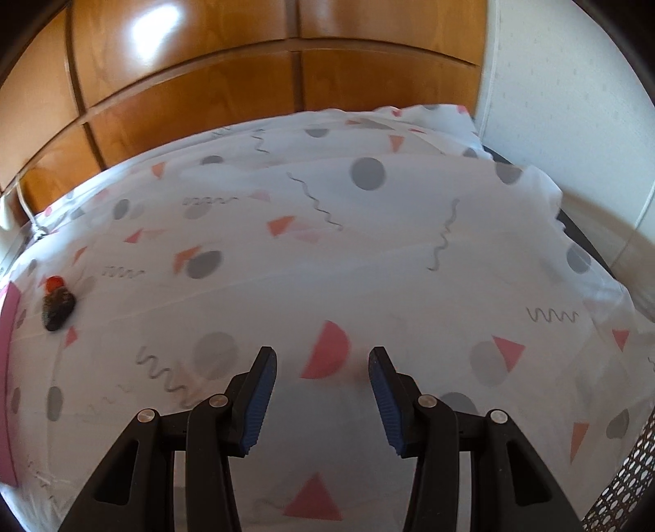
Quick check: how far is the surface at (x=226, y=181) from the surface at (x=516, y=274), in cm?
=> approx. 29.8 cm
Range to the surface at (x=428, y=354), in cm?
=> approx. 12.9 cm
Quick one: depth of the surface at (x=437, y=238), in cm?
=> approx. 18.4 cm
Range to the surface at (x=161, y=275), in cm?
=> approx. 17.3 cm
Compute the norm of the vector from the surface at (x=437, y=238) to the surface at (x=428, y=354). (Unit: cm)
=> approx. 10.0 cm
